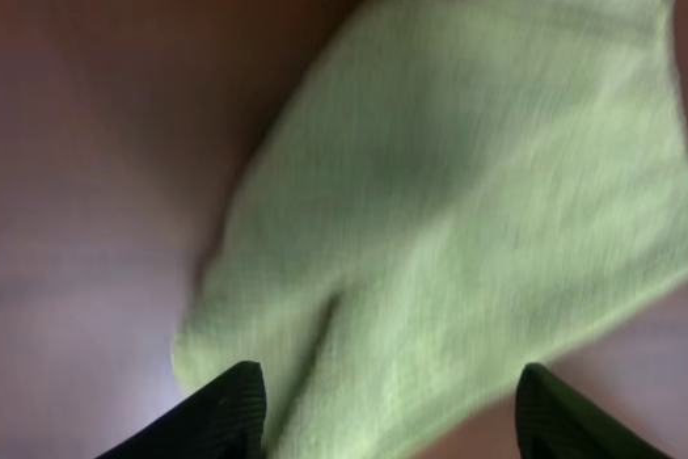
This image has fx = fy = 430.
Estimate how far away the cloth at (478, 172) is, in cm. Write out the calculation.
Actual size: about 28.7 cm
Edges: (173, 364), (672, 51)
Size in pixels = sqrt((672 - 173)^2 + (364 - 51)^2) = 589 px
Depth = focal length * actual size / size in pixels = 430 * 28.7 / 589 = 21.0 cm
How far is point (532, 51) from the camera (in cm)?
19.8
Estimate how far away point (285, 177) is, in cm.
16.9
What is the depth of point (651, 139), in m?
0.233
